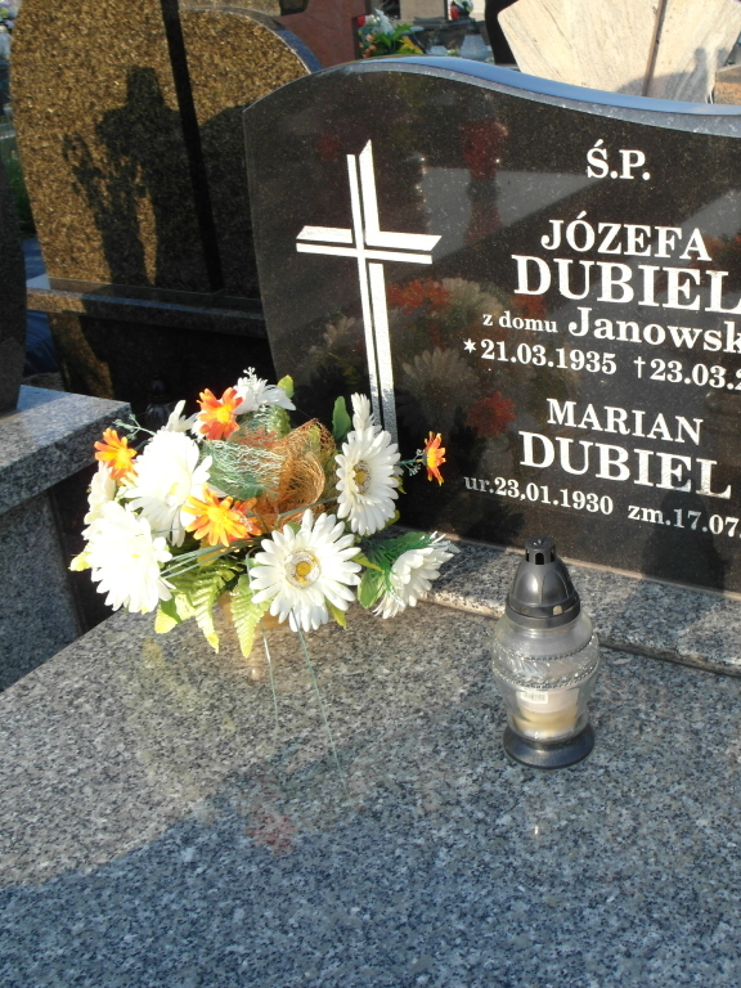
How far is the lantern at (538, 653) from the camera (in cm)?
112.0
